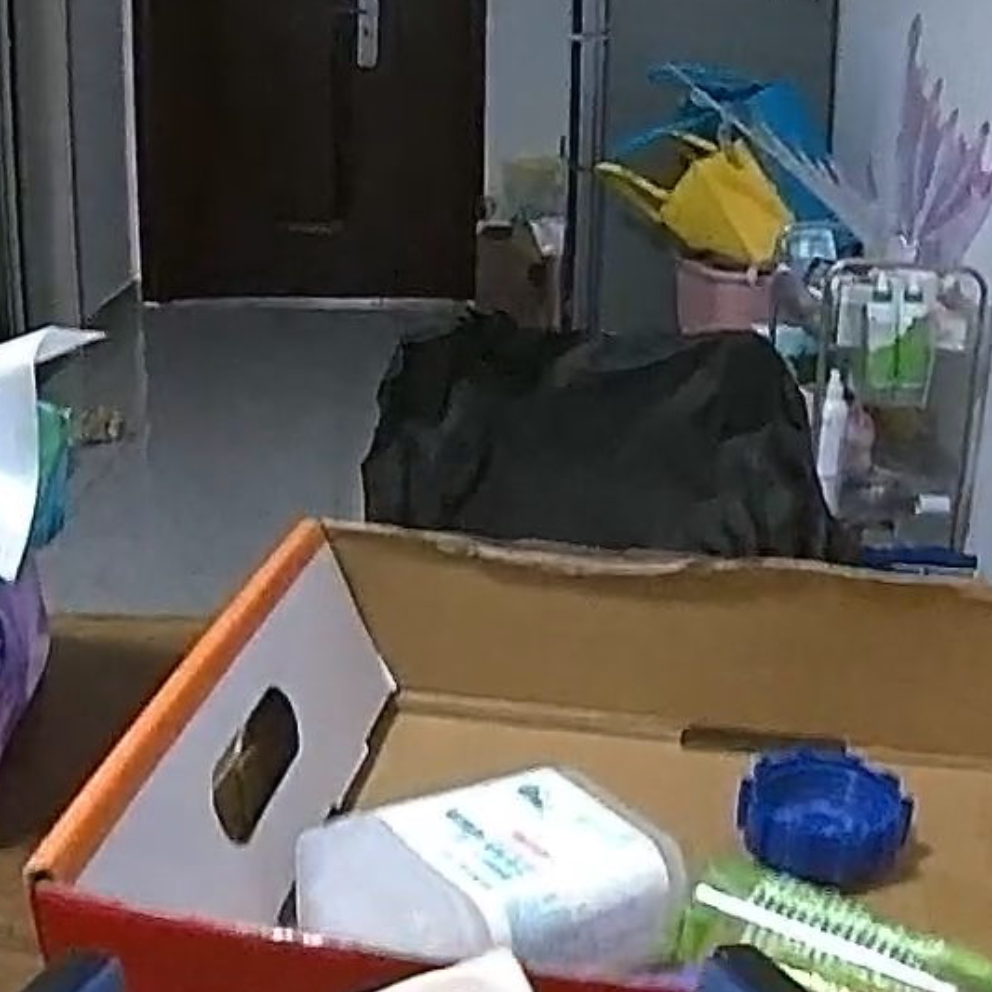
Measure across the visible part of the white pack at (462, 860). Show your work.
True size ≈ 10.0 cm
Edge pixels: (298, 841), (687, 888)
Size in the image = sqrt((687 - 298)^2 + (888 - 841)^2) = 392 px
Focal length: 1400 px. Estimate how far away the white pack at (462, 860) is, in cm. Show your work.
Depth = focal length * true size / size in the image = 1400 * 10.0 / 392 = 35.7 cm
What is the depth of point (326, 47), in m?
4.308
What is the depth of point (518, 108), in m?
4.367
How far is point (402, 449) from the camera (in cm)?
145.0
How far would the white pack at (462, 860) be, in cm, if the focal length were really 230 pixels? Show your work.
Depth = focal length * true size / size in the image = 230 * 10.0 / 392 = 5.9 cm
